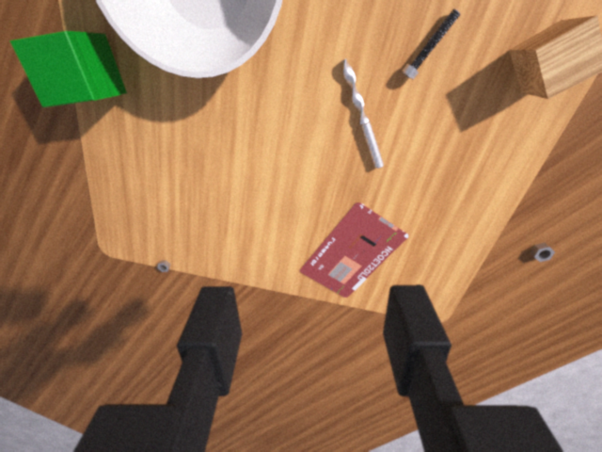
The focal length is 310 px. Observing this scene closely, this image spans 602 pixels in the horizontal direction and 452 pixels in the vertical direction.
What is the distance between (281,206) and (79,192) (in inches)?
6.81

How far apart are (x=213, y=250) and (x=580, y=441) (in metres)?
2.249

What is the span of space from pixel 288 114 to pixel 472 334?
27.1cm

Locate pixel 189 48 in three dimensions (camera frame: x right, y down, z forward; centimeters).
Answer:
(-6.8, -10.8, 19.0)

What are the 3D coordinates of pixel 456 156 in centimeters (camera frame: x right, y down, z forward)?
(11.1, -4.9, 22.3)

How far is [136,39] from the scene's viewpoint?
17.5 cm

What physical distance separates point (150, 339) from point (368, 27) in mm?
362

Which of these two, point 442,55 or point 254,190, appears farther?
point 254,190

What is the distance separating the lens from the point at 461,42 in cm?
19.0

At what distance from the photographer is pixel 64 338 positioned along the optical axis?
1.190ft

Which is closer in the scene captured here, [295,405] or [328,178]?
[328,178]

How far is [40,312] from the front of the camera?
0.344m

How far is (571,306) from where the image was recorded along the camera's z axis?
280mm

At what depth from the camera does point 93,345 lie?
14.34 inches

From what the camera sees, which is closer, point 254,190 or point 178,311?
point 254,190

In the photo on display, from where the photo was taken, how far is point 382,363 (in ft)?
1.111

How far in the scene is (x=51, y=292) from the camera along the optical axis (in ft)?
1.073
